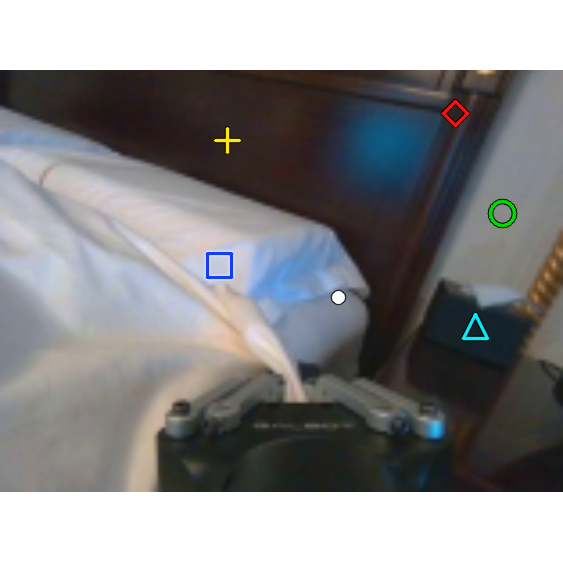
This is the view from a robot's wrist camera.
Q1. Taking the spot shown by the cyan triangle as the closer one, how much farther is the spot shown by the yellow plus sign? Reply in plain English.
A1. 18.2 in more distance.

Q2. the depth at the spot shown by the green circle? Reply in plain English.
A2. The camera is 28.6 in from the spot shown by the green circle.

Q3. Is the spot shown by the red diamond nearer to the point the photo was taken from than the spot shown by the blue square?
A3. No.

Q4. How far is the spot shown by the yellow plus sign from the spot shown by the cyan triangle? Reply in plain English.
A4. Roughly 30.2 in.

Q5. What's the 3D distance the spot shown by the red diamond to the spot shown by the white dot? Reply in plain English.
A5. The distance is about 16.2 in.

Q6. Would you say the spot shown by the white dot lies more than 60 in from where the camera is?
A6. No.

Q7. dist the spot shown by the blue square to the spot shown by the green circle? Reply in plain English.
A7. Close to 22.8 in.

